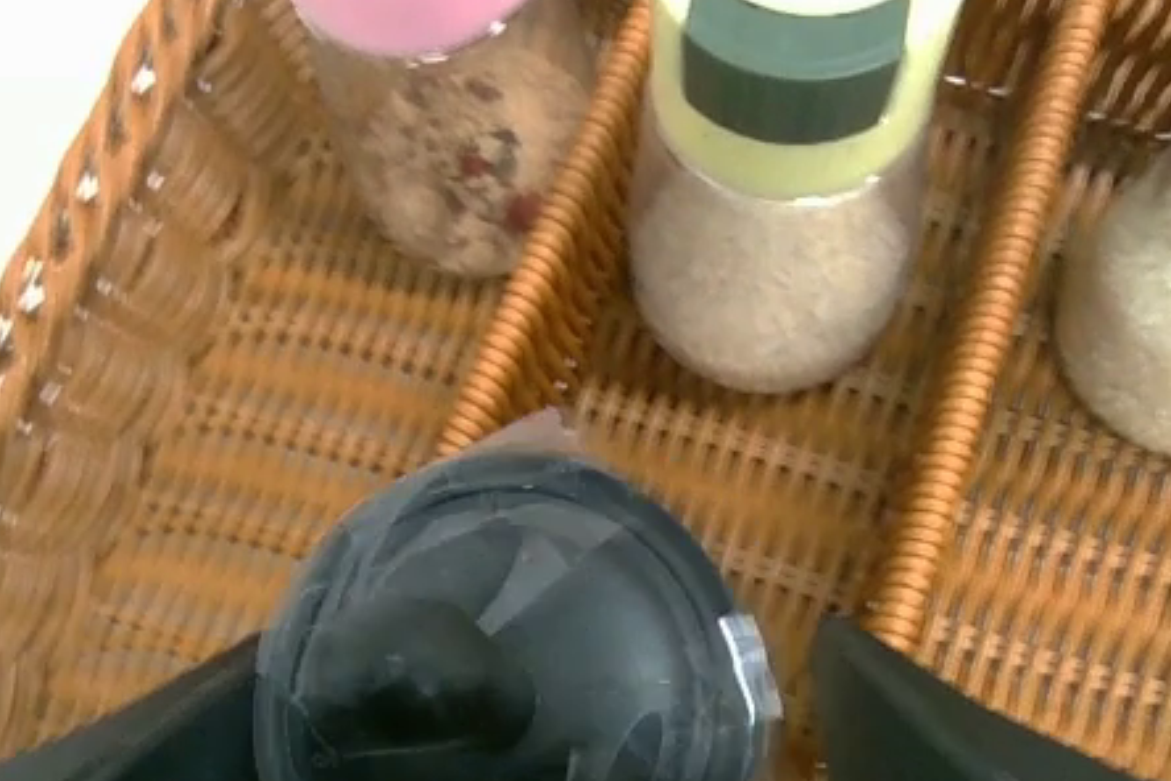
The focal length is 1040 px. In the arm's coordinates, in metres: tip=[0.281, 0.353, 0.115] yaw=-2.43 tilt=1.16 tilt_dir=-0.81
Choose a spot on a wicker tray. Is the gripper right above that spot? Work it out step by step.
Wicker tray: pixel (201, 365)
Going straight down, the gripper lands at: (555, 647)
Gap right in the image ≈ -0.101 m
Gap up in the image ≈ 0.085 m
Image right, in the arm's axes = (cos(yaw), sin(yaw)) = (cos(-2.43), sin(-2.43)) = (-0.757, -0.653)
Image up, in the arm's axes = (-sin(yaw), cos(yaw)) = (0.653, -0.757)
Move = gap right × image right + gap up × image up = -0.101 × (-0.757, -0.653) + 0.085 × (0.653, -0.757) = (0.132, 0.002) m
Goal = tip + move = (0.281, 0.353) + (0.132, 0.002) = (0.413, 0.355) m
Length of the move = √(0.132² + 0.002²) = 0.132 m
Lined up (within 0.02 m)? 0.132 ≥ 0.02, so no
